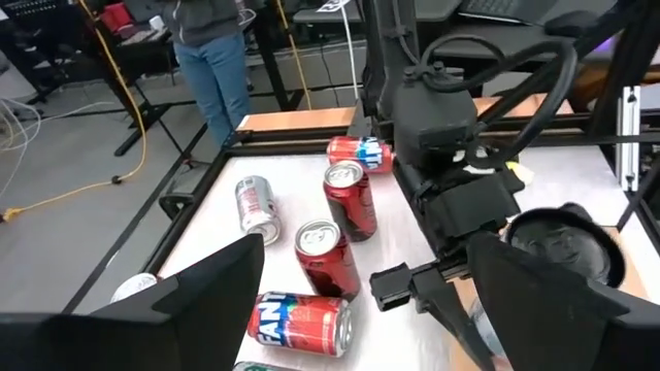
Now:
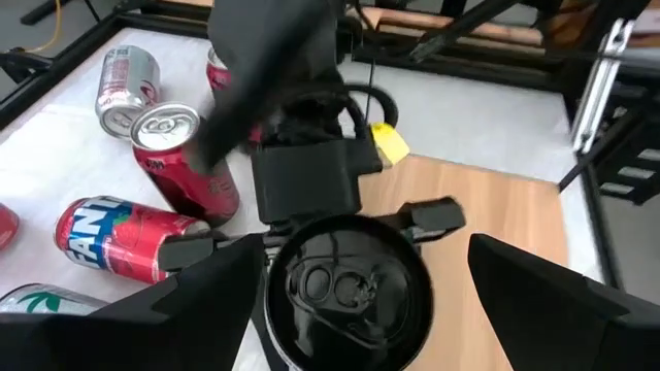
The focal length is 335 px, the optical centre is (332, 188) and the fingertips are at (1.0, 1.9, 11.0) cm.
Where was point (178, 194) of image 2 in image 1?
[327, 282]
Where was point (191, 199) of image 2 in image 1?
[335, 284]
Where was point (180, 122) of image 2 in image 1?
[326, 232]
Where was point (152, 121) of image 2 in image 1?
[306, 234]
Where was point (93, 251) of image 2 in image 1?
[277, 333]
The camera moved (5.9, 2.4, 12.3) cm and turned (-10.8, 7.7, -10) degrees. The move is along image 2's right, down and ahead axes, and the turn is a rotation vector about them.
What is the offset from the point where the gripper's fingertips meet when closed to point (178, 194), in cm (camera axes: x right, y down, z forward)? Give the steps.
In image 1: (327, 282)
Lens distortion: small
Without the rotation = (327, 282) rotated by (10.8, -7.7, 10) degrees = (272, 211)
Shift in x = 272 - 178 = 94 px
Pixels from centre = 272 - 332 = -60 px
Depth = (focal length · move right - pixels from centre · move ahead) / shift = (335 · 5.9 - (-60) · 12.3) / 94 = (1976.5 - (-738)) / 94 = 2714.5 / 94 = 28.9 cm
Right of the camera = (x - centre x) · depth / focal length = (178 - 332) · 28.9 / 335 = -13.3 cm
Down from the camera = (y - centre y) · depth / focal length = (194 - 188) · 28.9 / 335 = 0.5 cm
Offset = (right, down, depth) - fingertips = (-13.3, 0.5, 28.9) - (1.0, 1.9, 11.0) = (-14.3, -1.4, 17.9) cm
Would closing now pinch that exact spot? no
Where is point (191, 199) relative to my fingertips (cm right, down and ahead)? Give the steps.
In image 1: (335, 284)
Lens distortion: small
Without the rotation = (335, 284) rotated by (10.8, -7.7, 10) degrees = (280, 215)
Shift in x = 280 - 191 = 89 px
Pixels from centre = 280 - 332 = -52 px
Depth = (focal length · move right - pixels from centre · move ahead) / shift = (335 · 5.9 - (-52) · 12.3) / 89 = (1976.5 - (-639.6)) / 89 = 2616.1 / 89 = 29.4 cm
Right of the camera = (x - centre x) · depth / focal length = (191 - 332) · 29.4 / 335 = -12.4 cm
Down from the camera = (y - centre y) · depth / focal length = (199 - 188) · 29.4 / 335 = 1.0 cm
Offset = (right, down, depth) - fingertips = (-12.4, 1.0, 29.4) - (1.0, 1.9, 11.0) = (-13.4, -0.9, 18.4) cm
Would closing now pinch that exact spot? no
